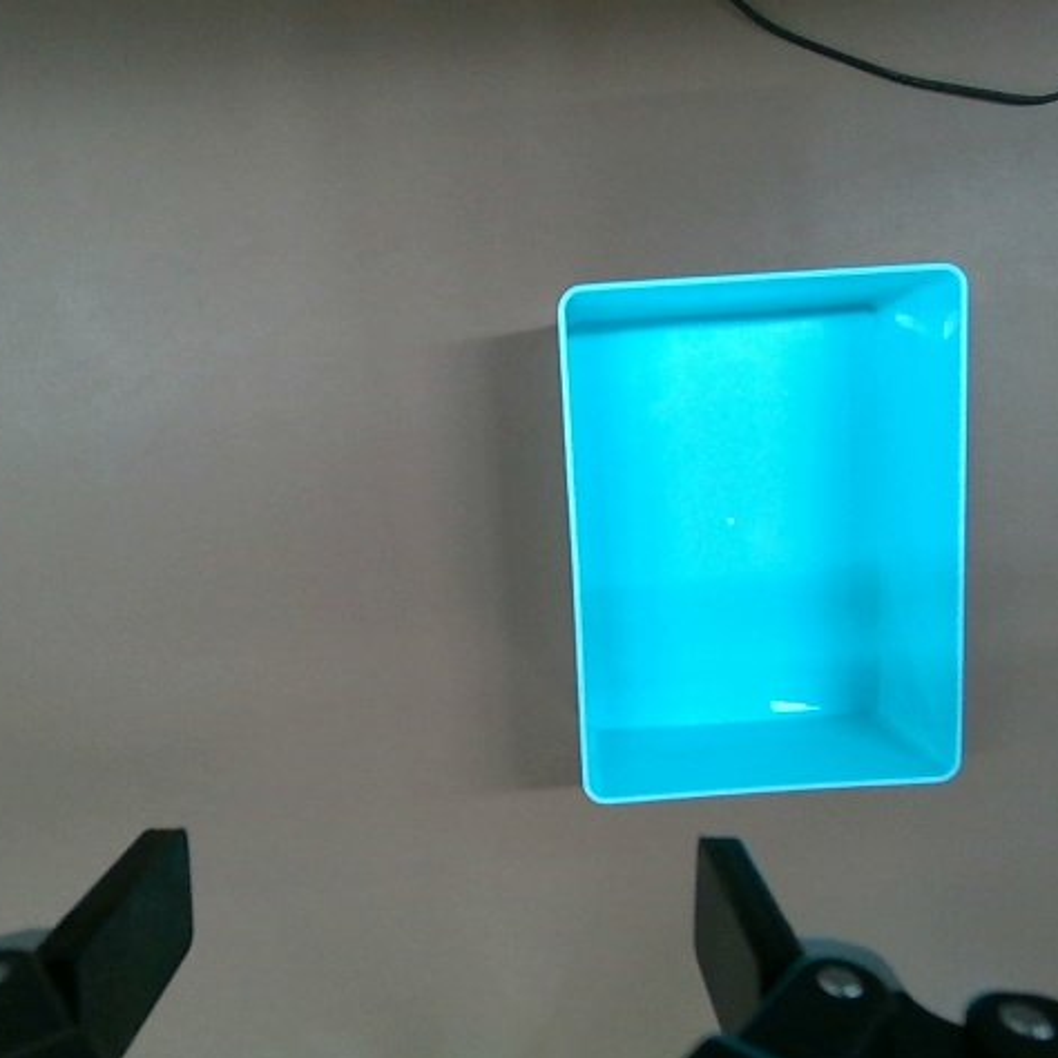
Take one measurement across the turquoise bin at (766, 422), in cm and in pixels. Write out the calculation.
Actual size ≈ 25.1 cm
Edge pixels: (572, 543), (962, 523)
Size in pixels = √((962 - 572)² + (543 - 523)²) = 391 px
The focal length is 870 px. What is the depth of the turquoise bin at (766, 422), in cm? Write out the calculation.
Distance from the camera = focal length × actual size / size in pixels = 870 × 25.1 / 391 = 55.8 cm
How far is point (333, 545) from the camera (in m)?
0.625
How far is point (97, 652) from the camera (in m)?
0.637
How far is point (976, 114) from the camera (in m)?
0.582
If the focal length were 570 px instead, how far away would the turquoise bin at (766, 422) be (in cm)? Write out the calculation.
Distance from the camera = focal length × actual size / size in pixels = 570 × 25.1 / 391 = 36.6 cm
